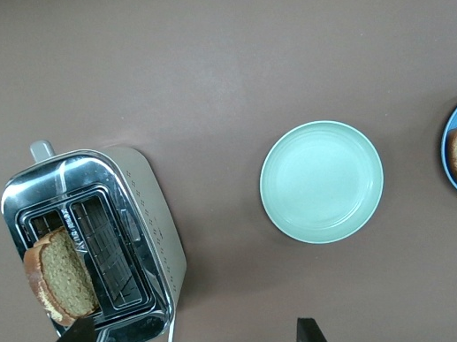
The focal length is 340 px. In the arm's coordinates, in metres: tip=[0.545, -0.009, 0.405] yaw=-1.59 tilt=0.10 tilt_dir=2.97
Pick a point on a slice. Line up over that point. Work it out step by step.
Slice: at (59, 279)
Where the gripper would land: (216, 186)
Offset right in the picture: about -0.172 m
Offset up in the picture: about -0.068 m
Picture right, in the arm's axes = (cos(yaw), sin(yaw)) = (cos(-1.59), sin(-1.59)) = (-0.019, -1.000)
Picture up, in the arm's axes = (-sin(yaw), cos(yaw)) = (1.000, -0.019)
Move = offset right * picture right + offset up * picture up = -0.172 * (-0.019, -1.000) + (-0.068) * (1.000, -0.019) = (-0.065, 0.173) m
New position = tip + move = (0.545, -0.009) + (-0.065, 0.173) = (0.480, 0.164) m
Distance to move = sqrt((-0.065)^2 + 0.173^2) = 0.185 m
Already lined up (within 0.02 m)? 0.185 >= 0.02, so no
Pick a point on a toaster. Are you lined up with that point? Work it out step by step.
Toaster: at (104, 195)
Where the gripper would land: (216, 186)
Offset right in the picture: about -0.122 m
Offset up in the picture: about 0.021 m (as if seen from straight overhead; perspective puts the point's pixel below the landing spot)
Picture right, in the arm's axes = (cos(yaw), sin(yaw)) = (cos(-1.59), sin(-1.59)) = (-0.019, -1.000)
Picture up, in the arm's axes = (-sin(yaw), cos(yaw)) = (1.000, -0.019)
Move = offset right * picture right + offset up * picture up = -0.122 * (-0.019, -1.000) + 0.021 * (1.000, -0.019) = (0.023, 0.122) m
New position = tip + move = (0.545, -0.009) + (0.023, 0.122) = (0.568, 0.113) m
Distance to move = sqrt(0.023^2 + 0.122^2) = 0.124 m
Lined up (within 0.02 m)? 0.124 >= 0.02, so no
